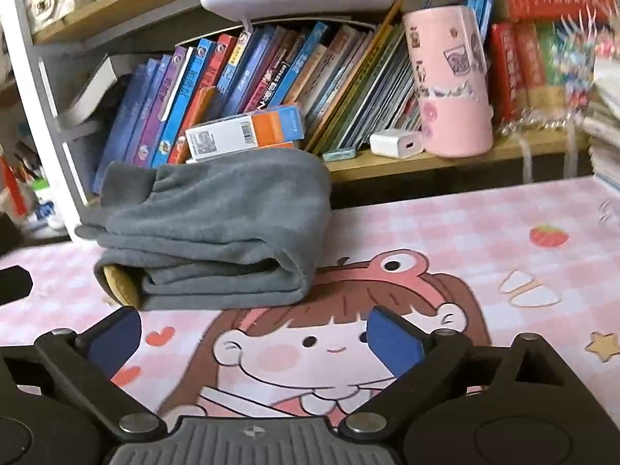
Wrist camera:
Prompt: Quick check: width of the grey garment at column 223, row 232?
Response: 193 mm

Prompt: Tell me: the bookshelf at column 366, row 167 or the grey garment at column 223, row 232, which is nearer the camera?
Response: the grey garment

Prompt: How far apart, point to point, are the grey garment at column 223, row 232 and the bookshelf at column 366, row 167?
Response: 209 mm

